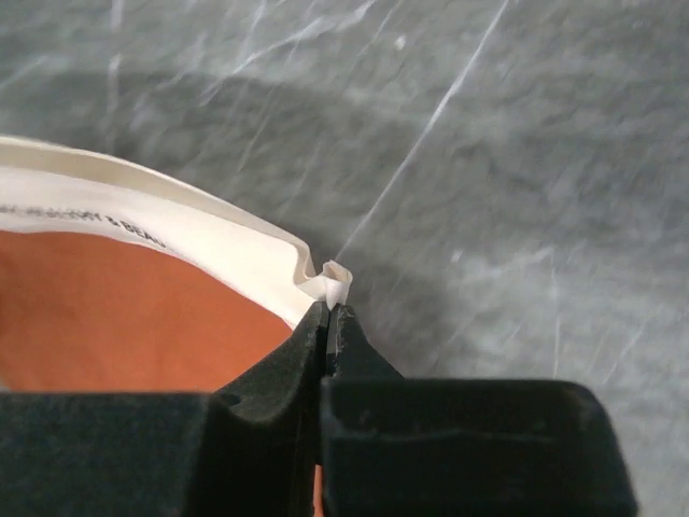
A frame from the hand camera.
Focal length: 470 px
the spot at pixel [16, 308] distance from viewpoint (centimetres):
32.4
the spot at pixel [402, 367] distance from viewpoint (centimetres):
26.0
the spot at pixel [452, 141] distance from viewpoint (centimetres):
22.7
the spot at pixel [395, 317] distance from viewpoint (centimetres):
25.4
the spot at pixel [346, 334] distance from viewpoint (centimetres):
11.4
